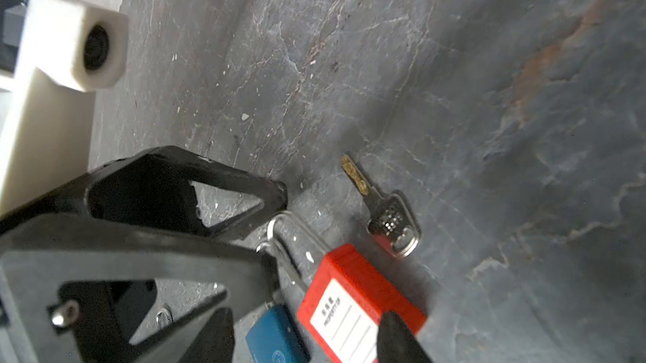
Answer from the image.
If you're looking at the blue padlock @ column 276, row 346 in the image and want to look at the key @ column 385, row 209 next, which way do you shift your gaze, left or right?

right

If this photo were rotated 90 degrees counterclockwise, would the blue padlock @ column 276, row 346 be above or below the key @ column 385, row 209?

below

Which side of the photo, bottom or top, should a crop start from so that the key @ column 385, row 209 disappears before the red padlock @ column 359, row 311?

top

